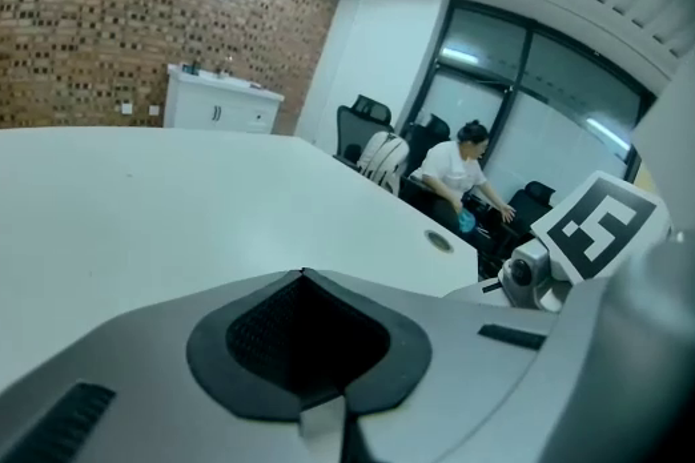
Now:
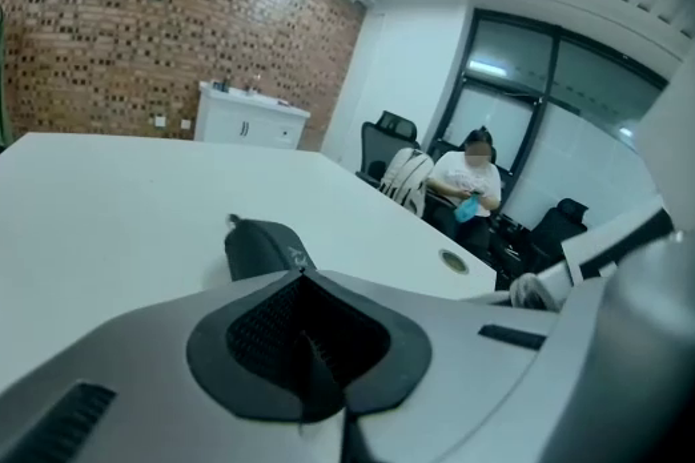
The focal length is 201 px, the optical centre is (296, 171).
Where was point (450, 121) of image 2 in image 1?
[422, 106]
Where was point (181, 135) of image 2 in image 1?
[150, 121]
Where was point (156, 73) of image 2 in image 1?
[122, 57]
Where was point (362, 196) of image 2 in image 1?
[346, 181]
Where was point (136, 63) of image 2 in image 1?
[100, 47]
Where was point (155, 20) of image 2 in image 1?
[121, 0]
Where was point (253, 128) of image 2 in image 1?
[226, 112]
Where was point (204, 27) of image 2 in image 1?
[173, 7]
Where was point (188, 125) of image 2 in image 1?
[156, 111]
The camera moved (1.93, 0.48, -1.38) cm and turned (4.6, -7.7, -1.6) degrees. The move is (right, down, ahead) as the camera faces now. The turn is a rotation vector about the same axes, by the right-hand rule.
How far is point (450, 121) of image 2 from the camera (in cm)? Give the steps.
Match in image 1: (422, 106)
Lens distortion: too large to triangulate
Depth ≈ 184.4 cm
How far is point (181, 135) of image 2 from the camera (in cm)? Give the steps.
Match in image 1: (150, 121)
Lens distortion: too large to triangulate
Depth ≈ 179.2 cm
